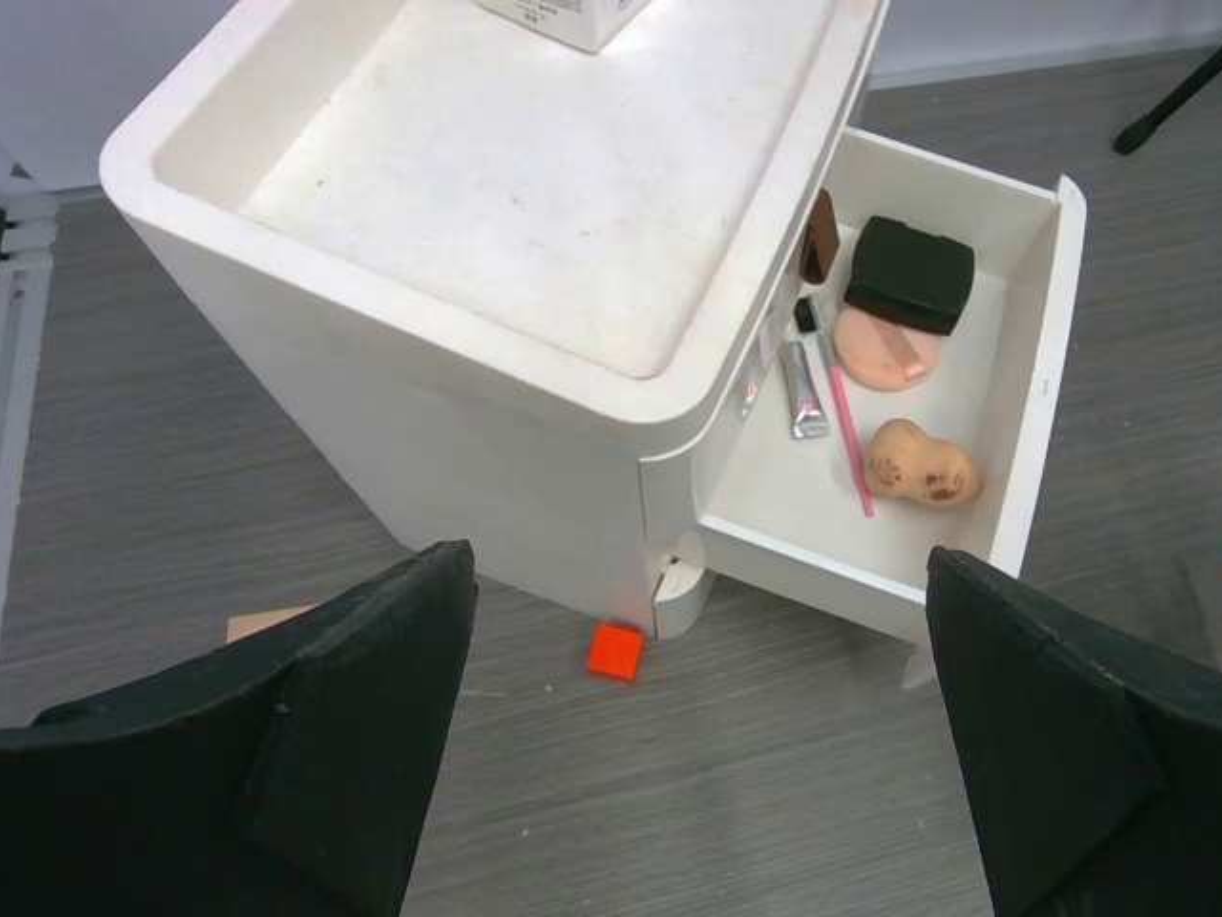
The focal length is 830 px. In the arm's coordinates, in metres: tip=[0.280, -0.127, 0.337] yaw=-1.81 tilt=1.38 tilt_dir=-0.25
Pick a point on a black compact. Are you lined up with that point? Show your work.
Black compact: at (911, 266)
Spot straight below the gripper: (674, 795)
Gap right in the image ≈ 0.120 m
Gap up in the image ≈ 0.254 m
Image right, in the arm's axes = (cos(yaw), sin(yaw)) = (cos(-1.81), sin(-1.81)) = (-0.237, -0.972)
Image up, in the arm's axes = (-sin(yaw), cos(yaw)) = (0.972, -0.237)
Move = gap right * image right + gap up * image up = 0.120 * (-0.237, -0.972) + 0.254 * (0.972, -0.237) = (0.218, -0.177) m
Target = tip + move = (0.280, -0.127) + (0.218, -0.177) = (0.498, -0.304) m
Length of the move = sqrt(0.218^2 + (-0.177)^2) = 0.281 m
Lined up (within 0.02 m)? 0.281 >= 0.02, so no
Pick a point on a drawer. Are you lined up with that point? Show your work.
Drawer: at (883, 176)
Spot straight below the gripper: (674, 795)
Gap right in the image ≈ 0.105 m
Gap up in the image ≈ 0.297 m
Image right, in the arm's axes = (cos(yaw), sin(yaw)) = (cos(-1.81), sin(-1.81)) = (-0.237, -0.972)
Image up, in the arm's axes = (-sin(yaw), cos(yaw)) = (0.972, -0.237)
Move = gap right * image right + gap up * image up = 0.105 * (-0.237, -0.972) + 0.297 * (0.972, -0.237) = (0.264, -0.172) m
Target = tip + move = (0.280, -0.127) + (0.264, -0.172) = (0.544, -0.299) m
Length of the move = sqrt(0.264^2 + (-0.172)^2) = 0.315 m
Lined up (within 0.02 m)? 0.315 >= 0.02, so no
